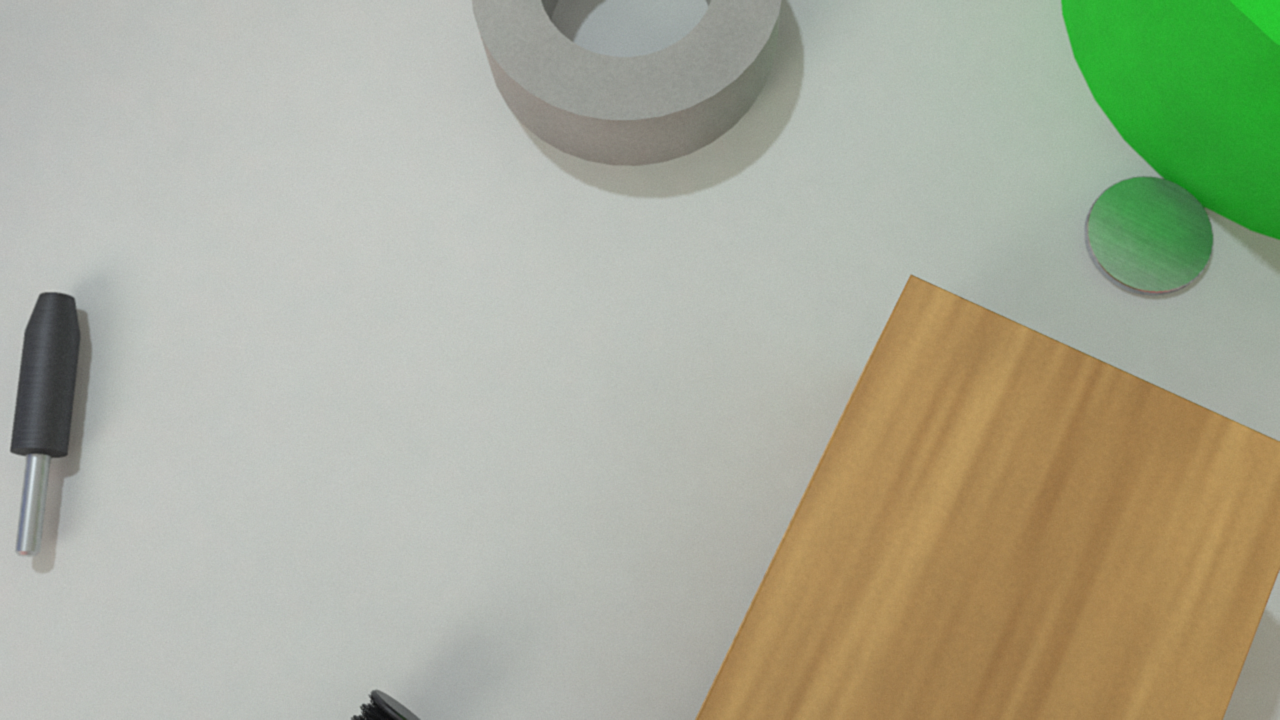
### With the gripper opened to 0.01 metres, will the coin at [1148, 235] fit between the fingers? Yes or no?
no

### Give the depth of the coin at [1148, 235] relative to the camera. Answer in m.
0.229

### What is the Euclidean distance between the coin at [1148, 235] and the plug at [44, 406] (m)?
0.198

